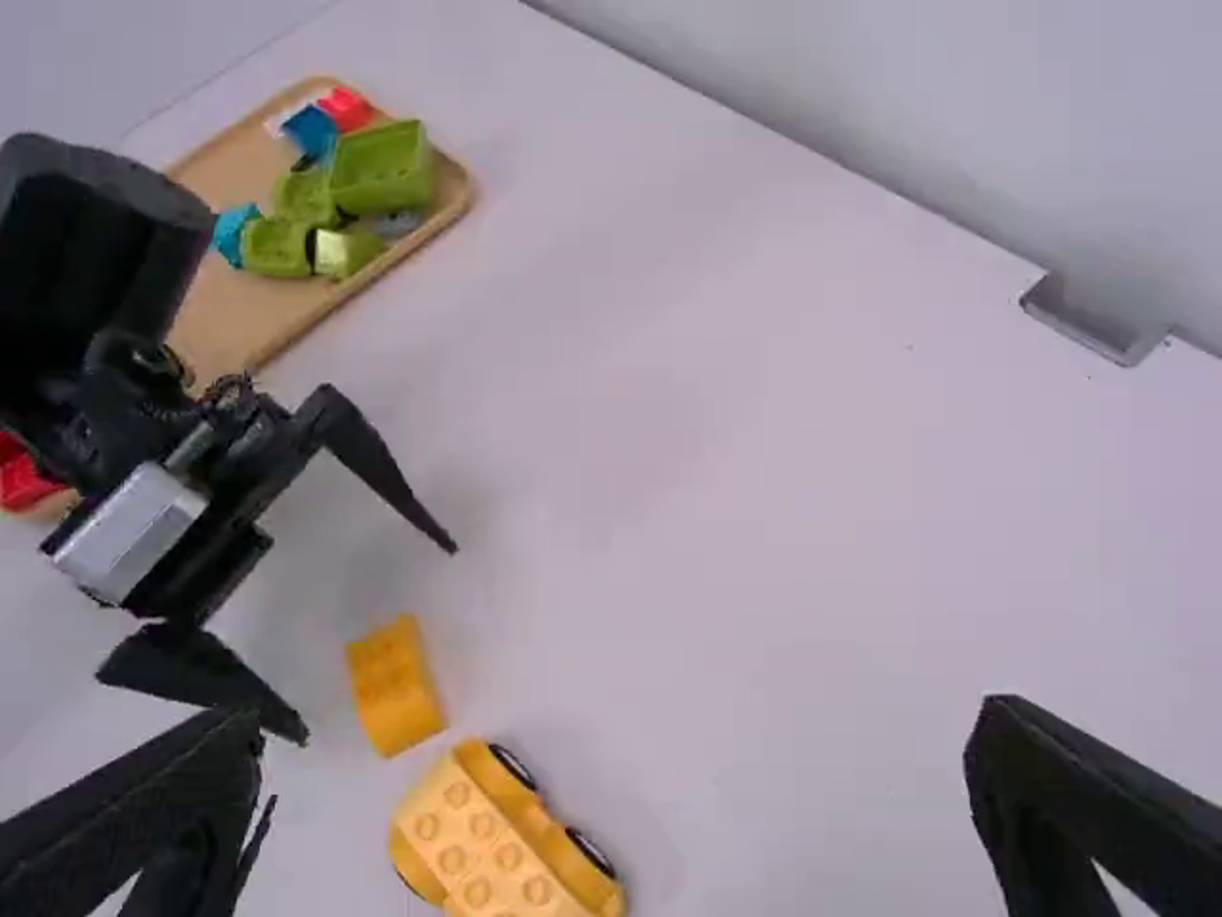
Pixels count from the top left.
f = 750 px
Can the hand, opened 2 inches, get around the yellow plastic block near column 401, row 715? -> Yes.
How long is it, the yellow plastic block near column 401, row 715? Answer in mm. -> around 56 millimetres
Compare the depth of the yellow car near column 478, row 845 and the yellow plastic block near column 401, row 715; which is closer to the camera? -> The yellow car is nearer the lens.
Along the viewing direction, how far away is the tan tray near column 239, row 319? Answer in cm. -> Around 52.5 centimetres.
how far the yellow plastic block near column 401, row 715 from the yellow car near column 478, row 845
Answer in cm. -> Around 7.7 centimetres.
